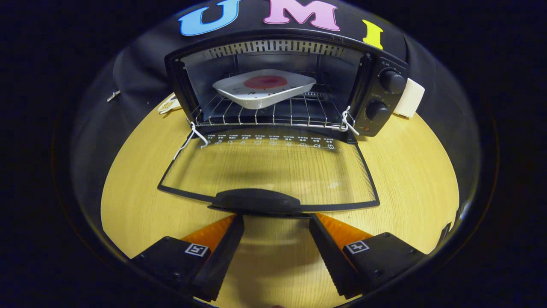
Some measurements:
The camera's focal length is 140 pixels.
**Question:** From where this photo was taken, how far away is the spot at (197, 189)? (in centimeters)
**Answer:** The depth is 17.4 cm.

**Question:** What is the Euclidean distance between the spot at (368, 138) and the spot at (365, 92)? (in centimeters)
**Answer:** Around 12.6 cm, point to point.

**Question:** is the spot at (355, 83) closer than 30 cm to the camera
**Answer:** yes

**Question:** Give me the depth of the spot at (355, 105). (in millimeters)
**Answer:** The depth is 164 mm.

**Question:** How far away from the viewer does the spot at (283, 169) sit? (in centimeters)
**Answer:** Roughly 19.4 cm.

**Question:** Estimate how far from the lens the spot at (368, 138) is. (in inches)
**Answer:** About 9.2 in.

